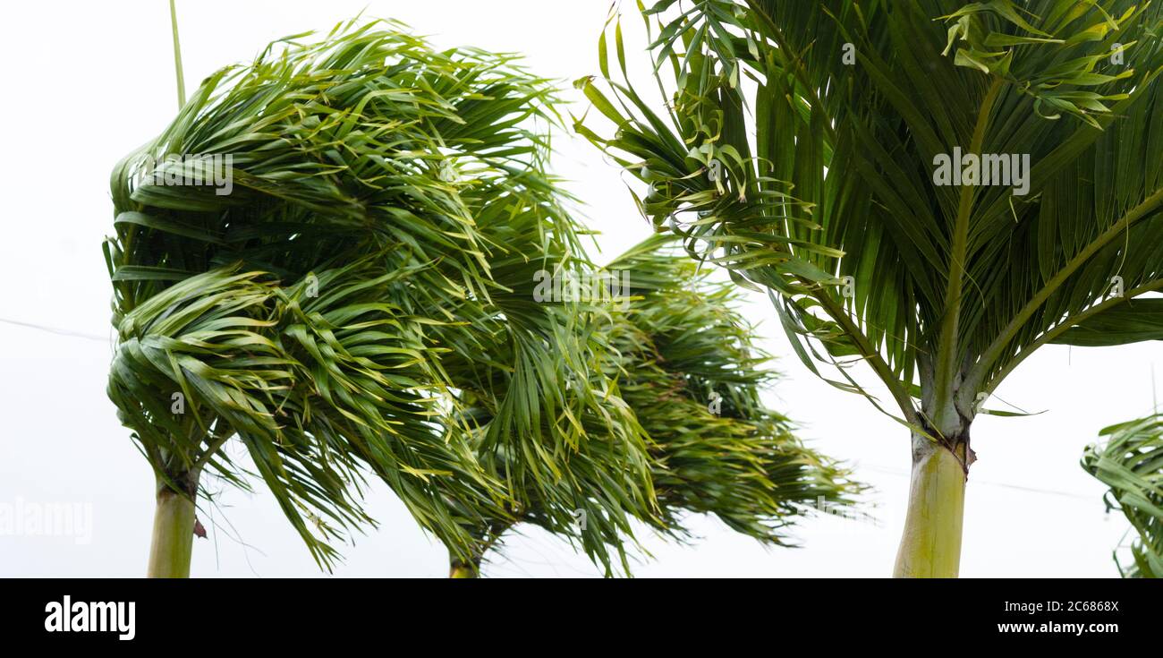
Work out how far the palm tree trunk near column 933, row 514 is from the camera's viewpoint. Use a full sentence.
The depth of the palm tree trunk near column 933, row 514 is 4.65 metres.
Judging by the image, how wide do you think the palm tree trunk near column 933, row 514 is? Use a full sentence.
The breadth of the palm tree trunk near column 933, row 514 is about 0.18 metres.
